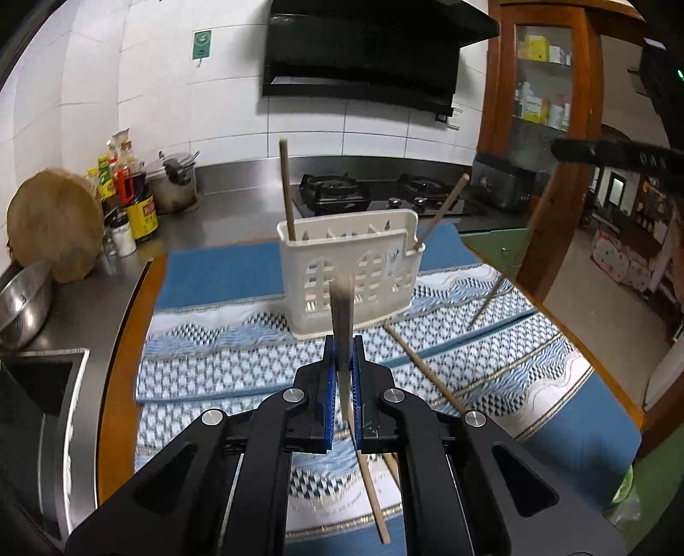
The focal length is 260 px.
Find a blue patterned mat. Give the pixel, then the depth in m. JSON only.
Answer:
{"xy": [240, 359], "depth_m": 0.303}

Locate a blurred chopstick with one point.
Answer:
(342, 308)

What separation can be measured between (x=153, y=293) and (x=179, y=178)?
1.292ft

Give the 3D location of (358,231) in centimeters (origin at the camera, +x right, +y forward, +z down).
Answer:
(1.8, 36.0, -6.3)

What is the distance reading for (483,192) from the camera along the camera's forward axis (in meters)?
1.077

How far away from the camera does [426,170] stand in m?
1.251

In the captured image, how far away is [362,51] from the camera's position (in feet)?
2.509

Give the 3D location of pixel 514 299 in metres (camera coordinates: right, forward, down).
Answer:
(0.336, 0.444, 0.044)

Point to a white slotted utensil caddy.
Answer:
(349,274)

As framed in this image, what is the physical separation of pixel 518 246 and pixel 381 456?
1199mm

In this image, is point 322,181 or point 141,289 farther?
point 322,181

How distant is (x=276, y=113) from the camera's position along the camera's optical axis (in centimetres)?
89.2

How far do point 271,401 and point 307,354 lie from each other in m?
0.264

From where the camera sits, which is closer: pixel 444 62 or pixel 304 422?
pixel 304 422

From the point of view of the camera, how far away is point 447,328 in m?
0.373

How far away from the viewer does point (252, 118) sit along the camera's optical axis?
2.839 ft

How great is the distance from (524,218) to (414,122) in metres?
0.720

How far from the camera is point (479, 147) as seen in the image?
129.4 cm

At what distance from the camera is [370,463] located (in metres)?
0.214

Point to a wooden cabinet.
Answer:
(543, 86)

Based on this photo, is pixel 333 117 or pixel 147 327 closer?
pixel 147 327
